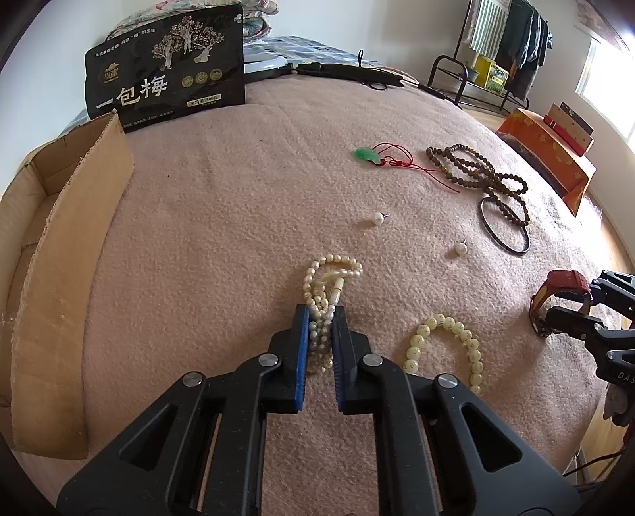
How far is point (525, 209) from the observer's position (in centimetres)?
19.4

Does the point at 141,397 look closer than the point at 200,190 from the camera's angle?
Yes

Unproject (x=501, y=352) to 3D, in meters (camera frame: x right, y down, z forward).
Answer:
(0.120, 0.068, 0.118)

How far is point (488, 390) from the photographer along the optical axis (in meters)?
0.10

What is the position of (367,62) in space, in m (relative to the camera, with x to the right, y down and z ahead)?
(0.153, -0.588, 0.594)

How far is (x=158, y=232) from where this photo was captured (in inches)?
5.70

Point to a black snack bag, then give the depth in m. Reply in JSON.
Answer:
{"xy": [166, 91], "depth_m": 0.223}

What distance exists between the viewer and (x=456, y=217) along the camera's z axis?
182 mm

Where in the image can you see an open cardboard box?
(51, 254)

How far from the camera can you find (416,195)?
0.630 feet

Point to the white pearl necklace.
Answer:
(331,274)

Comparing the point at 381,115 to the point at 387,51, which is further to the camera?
the point at 387,51

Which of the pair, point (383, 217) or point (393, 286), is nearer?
point (393, 286)

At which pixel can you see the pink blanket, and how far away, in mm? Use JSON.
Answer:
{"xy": [238, 206], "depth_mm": 163}

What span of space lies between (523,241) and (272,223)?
235 millimetres

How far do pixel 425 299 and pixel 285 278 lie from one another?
0.08 m

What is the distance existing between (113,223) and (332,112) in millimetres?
270

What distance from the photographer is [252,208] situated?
0.537ft

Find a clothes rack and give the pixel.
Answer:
(496, 51)

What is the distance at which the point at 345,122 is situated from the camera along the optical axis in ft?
0.85

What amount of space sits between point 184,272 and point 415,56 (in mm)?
2300

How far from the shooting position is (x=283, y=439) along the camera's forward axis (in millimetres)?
87
